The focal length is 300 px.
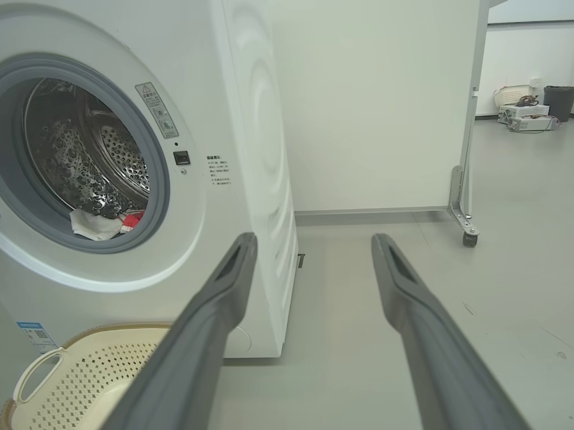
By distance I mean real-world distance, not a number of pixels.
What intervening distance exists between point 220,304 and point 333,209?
3.484 ft

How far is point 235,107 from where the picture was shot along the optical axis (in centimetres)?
41.1

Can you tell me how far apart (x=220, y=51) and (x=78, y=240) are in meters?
0.43

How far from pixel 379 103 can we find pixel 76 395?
104.4 cm

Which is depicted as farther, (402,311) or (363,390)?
(363,390)

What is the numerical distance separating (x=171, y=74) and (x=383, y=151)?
775mm

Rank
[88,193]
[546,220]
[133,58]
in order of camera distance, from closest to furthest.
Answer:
[133,58] < [88,193] < [546,220]

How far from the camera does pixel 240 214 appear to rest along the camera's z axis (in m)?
0.47

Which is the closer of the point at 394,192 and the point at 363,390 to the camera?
the point at 363,390

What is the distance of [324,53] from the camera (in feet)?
2.85

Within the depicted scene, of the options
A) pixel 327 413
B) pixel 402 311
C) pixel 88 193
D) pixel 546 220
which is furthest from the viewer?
pixel 546 220

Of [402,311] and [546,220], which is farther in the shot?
[546,220]

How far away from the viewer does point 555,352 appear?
0.56 meters

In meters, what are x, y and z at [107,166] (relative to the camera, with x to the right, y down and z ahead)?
(-0.407, -0.109, 0.685)

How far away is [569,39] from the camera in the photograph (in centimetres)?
220.9

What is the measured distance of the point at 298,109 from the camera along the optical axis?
3.147 feet

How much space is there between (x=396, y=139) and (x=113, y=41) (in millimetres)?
831

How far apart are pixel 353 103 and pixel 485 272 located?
0.65m

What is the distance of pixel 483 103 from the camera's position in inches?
101.86

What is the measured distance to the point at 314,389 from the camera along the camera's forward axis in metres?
0.57

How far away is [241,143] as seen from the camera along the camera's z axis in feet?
1.41

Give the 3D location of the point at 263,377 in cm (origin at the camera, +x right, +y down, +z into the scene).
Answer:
(-4.7, 33.7, 60.8)

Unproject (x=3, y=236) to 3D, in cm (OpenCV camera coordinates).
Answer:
(-52.5, 3.9, 55.2)
